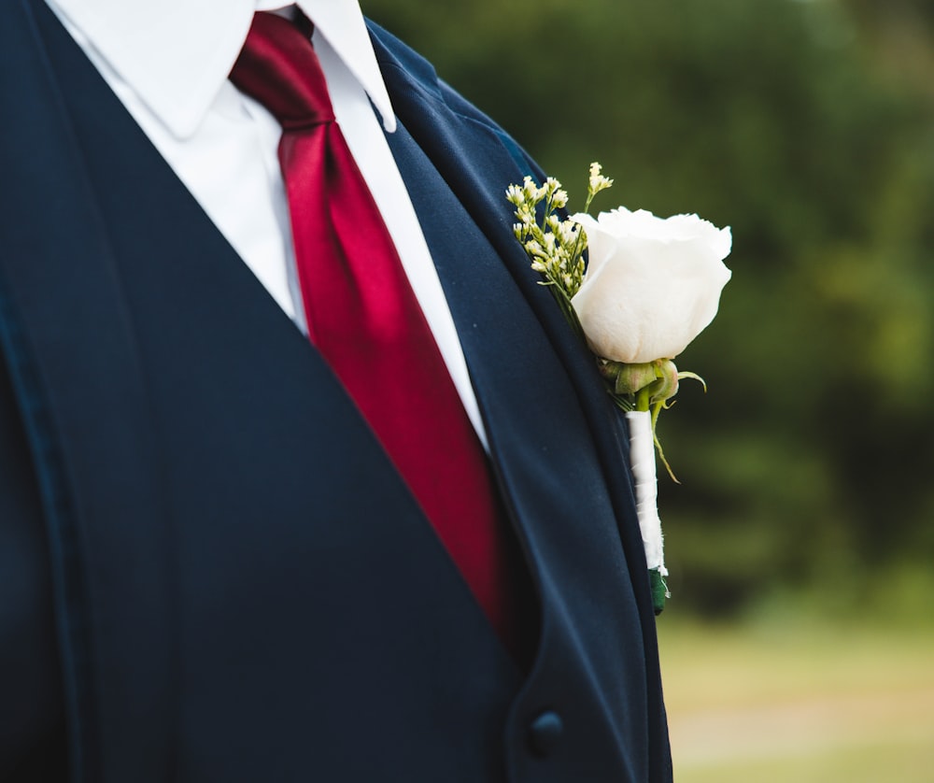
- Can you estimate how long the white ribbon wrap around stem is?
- Around 6.3 centimeters.
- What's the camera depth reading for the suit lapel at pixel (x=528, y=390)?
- Around 67.1 centimeters.
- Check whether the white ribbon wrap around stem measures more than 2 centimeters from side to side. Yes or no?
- No.
